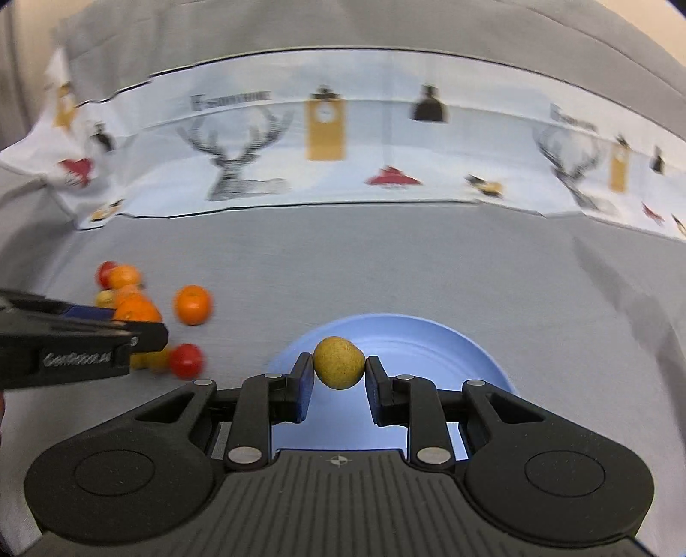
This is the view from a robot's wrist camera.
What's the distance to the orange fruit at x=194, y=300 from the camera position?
11.1 inches
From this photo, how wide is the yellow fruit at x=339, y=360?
1.0 inches
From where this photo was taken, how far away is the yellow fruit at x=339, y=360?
5.3 inches
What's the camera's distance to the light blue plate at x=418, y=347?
10.2 inches
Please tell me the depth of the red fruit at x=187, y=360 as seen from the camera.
9.4 inches
